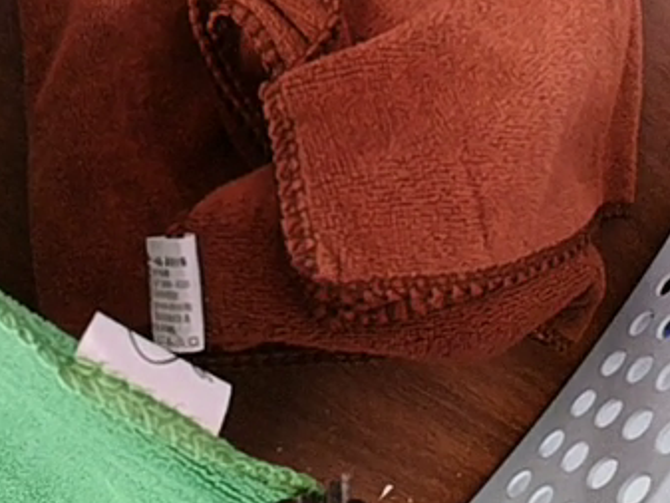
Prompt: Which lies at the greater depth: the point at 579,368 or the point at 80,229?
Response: the point at 579,368

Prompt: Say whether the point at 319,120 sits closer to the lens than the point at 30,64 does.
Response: yes

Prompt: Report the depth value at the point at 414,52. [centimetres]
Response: 14 cm

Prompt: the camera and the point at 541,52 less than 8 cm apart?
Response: no

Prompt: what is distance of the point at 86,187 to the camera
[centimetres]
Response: 17 cm

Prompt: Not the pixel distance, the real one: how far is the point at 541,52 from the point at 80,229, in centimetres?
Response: 12 cm

